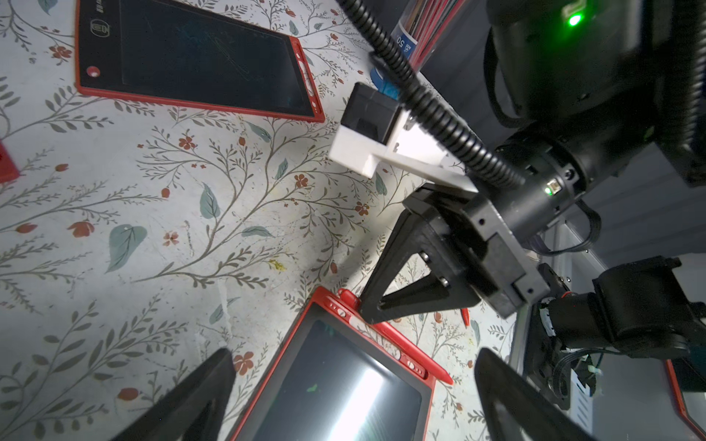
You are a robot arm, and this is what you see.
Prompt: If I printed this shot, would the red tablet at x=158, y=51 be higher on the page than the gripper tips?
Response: Yes.

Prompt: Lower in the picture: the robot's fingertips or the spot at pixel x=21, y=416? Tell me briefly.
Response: In the picture, the spot at pixel x=21, y=416 appears lower than the robot's fingertips.

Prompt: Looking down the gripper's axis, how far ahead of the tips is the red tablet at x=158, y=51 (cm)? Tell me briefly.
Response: 22 centimetres more.

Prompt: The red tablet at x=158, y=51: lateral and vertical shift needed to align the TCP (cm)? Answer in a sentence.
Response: Shift 19 centimetres to the left and 12 centimetres up.

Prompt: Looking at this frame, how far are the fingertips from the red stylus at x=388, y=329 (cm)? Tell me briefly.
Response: 14 centimetres away.

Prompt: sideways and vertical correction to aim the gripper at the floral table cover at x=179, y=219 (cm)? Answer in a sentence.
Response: Slide 14 centimetres to the left and 0 centimetres up.

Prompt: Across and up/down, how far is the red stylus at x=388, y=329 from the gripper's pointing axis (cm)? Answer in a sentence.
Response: The alignment correction needed for the red stylus at x=388, y=329 in gripper coordinates is 3 centimetres to the right and 10 centimetres down.

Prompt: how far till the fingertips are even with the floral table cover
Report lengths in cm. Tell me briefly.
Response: 11 centimetres forward.

